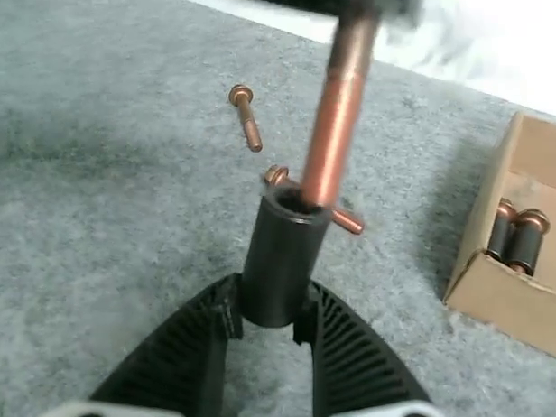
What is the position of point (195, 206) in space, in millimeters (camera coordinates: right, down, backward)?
(-53, -1, -264)

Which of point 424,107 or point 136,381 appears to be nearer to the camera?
point 136,381

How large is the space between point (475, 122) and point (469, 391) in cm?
25.7

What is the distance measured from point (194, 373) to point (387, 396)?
40mm

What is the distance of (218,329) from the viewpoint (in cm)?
10.4

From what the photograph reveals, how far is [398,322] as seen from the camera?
215mm

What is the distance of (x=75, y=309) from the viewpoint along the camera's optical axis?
0.677 ft

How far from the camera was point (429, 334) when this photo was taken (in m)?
0.212

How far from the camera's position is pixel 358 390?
82 mm

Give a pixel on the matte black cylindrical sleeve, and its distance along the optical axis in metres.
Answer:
(281,255), 0.103 metres

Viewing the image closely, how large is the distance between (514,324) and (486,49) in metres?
0.288

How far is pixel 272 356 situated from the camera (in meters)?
0.196

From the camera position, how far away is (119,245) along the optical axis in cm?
23.6

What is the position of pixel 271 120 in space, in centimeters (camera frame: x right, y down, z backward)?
(-0.6, -7.4, -34.3)

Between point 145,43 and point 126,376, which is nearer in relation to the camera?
point 126,376

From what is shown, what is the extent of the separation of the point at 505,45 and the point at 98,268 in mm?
393

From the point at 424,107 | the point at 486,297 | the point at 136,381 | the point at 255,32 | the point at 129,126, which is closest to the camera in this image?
the point at 136,381

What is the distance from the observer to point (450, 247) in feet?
0.842

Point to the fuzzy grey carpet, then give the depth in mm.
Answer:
[101, 219], 249 mm
